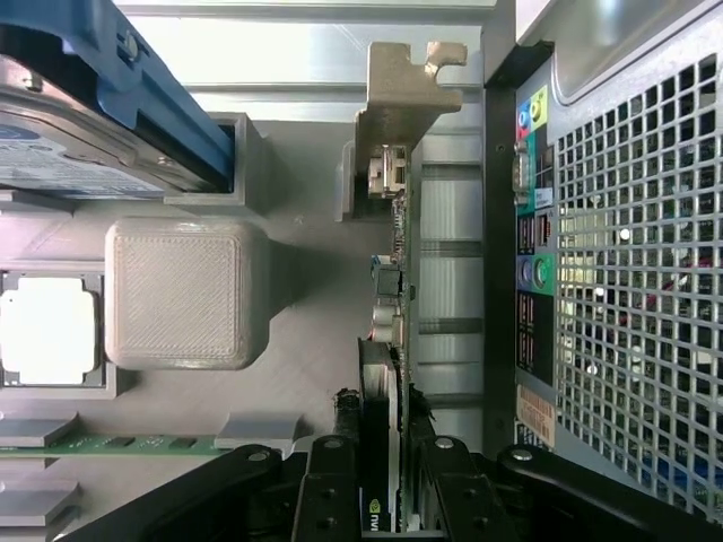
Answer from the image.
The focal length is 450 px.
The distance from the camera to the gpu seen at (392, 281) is 15 cm.
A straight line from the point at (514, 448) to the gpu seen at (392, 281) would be 6 cm long.
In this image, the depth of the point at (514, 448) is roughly 11 cm.
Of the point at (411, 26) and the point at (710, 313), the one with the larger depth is the point at (411, 26).
